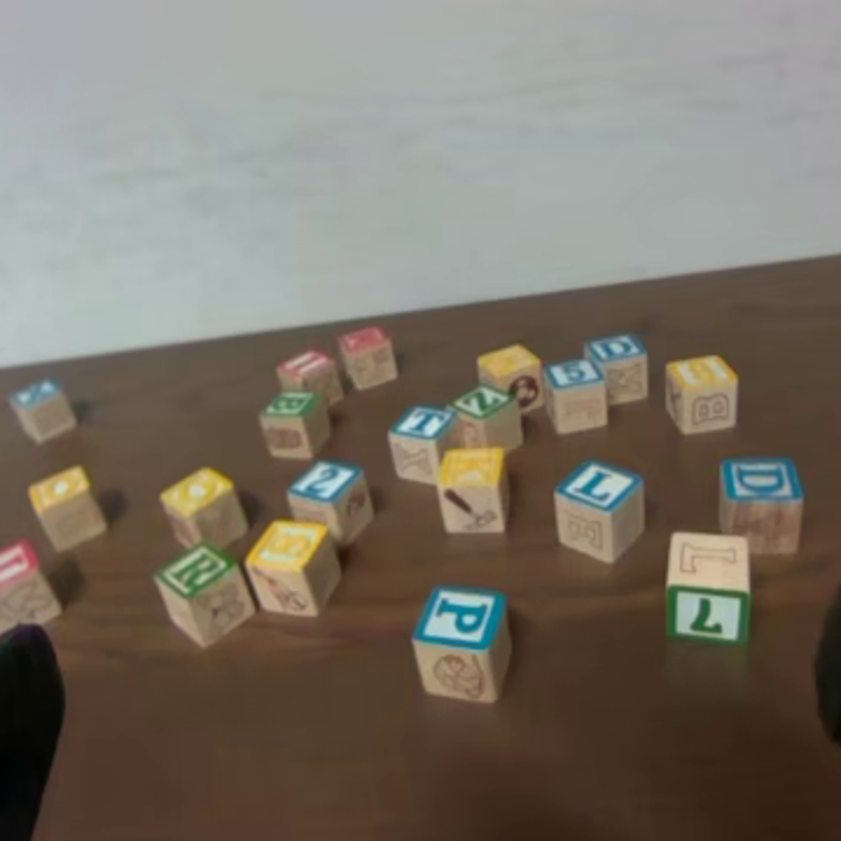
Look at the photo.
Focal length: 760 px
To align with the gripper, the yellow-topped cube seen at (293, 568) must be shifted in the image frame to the right.
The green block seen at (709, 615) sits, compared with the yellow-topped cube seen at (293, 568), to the right in the photo.
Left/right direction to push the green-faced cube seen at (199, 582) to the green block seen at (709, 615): right.
